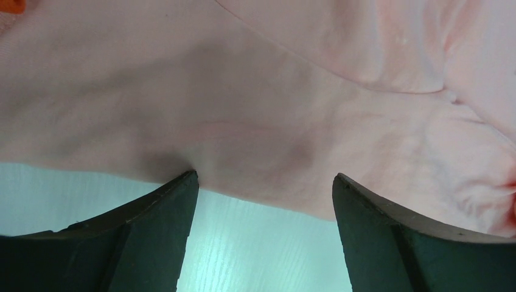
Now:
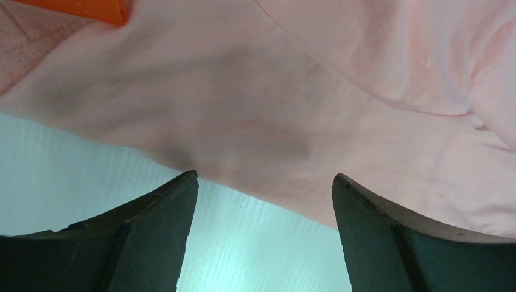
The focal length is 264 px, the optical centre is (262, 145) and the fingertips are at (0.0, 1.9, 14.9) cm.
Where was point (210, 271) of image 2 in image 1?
[200, 272]
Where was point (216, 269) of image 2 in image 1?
[206, 270]
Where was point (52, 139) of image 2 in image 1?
out of view
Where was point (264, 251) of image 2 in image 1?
[256, 250]
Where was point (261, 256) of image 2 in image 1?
[252, 254]
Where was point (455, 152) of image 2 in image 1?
[434, 130]
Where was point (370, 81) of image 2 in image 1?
[343, 65]
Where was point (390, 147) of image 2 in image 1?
[372, 132]
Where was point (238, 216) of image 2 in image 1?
[226, 217]
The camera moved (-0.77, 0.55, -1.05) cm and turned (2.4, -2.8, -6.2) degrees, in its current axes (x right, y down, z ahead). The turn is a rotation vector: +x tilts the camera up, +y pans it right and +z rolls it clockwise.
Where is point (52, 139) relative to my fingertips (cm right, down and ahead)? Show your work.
Same point in image 1: out of view, so can't triangulate
Depth by eye ≈ 13.0 cm
Right of the camera ≈ -10.5 cm
Down from the camera ≈ -0.3 cm
From the fingertips = (right, down, depth) - fingertips = (-10.5, -0.3, 13.0) - (0.0, 1.9, 14.9) = (-10.5, -2.2, -1.9) cm
Between the fingers? no
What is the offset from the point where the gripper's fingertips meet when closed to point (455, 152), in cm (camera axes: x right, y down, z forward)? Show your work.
Same point in image 1: (434, 130)
Lens distortion: small
Without the rotation = (434, 130) rotated by (-2.4, 2.8, 6.2) degrees = (453, 161)
Disparity in y = 161 - 152 = 9 px, too small to triangulate
Depth by eye ≈ 21.9 cm
Right of the camera ≈ 16.3 cm
Down from the camera ≈ 0.6 cm
From the fingertips = (right, down, depth) - fingertips = (16.3, 0.6, 21.9) - (0.0, 1.9, 14.9) = (16.3, -1.3, 7.0) cm
Between the fingers? no
